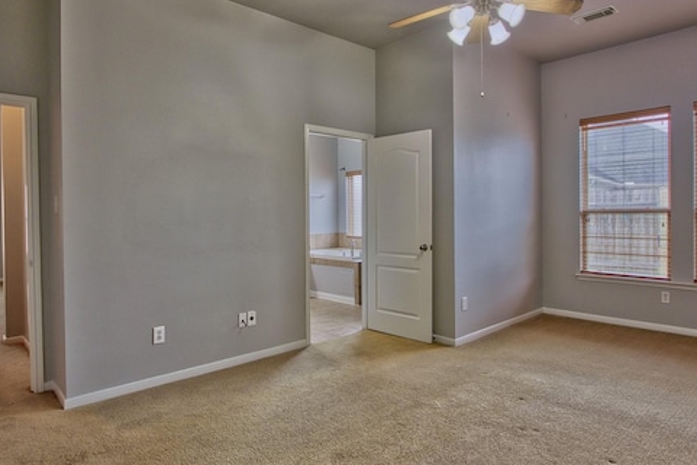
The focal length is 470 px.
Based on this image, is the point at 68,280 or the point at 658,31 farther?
the point at 658,31

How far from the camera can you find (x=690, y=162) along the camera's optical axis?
14.8 feet

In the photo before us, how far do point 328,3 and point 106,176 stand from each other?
86.9 inches

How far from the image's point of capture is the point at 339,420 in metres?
2.93

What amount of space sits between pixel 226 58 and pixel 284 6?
67cm

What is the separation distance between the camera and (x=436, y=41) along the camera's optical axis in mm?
4430

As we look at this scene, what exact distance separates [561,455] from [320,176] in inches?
240

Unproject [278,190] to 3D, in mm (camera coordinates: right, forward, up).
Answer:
(-622, 4211, 382)

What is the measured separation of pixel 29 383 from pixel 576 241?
215 inches

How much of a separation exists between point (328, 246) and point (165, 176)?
15.2ft

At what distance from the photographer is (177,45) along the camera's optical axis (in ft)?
11.7

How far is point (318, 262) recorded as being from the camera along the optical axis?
6.95 meters

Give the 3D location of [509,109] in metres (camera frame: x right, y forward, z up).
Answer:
(1.78, 5.07, 1.37)

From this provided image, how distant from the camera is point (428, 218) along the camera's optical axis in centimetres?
456

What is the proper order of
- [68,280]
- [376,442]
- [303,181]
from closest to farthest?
[376,442] < [68,280] < [303,181]

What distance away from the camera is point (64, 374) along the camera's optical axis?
3198 millimetres

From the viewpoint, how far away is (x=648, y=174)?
484 cm

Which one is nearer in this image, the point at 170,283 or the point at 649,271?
the point at 170,283

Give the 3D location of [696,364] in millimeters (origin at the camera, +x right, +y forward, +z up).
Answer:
(2857, 3787, -1079)

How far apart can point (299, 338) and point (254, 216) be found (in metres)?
1.23

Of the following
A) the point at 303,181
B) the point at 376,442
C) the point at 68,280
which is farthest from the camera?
the point at 303,181

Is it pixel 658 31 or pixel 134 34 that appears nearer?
pixel 134 34

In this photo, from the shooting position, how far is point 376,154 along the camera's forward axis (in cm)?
493
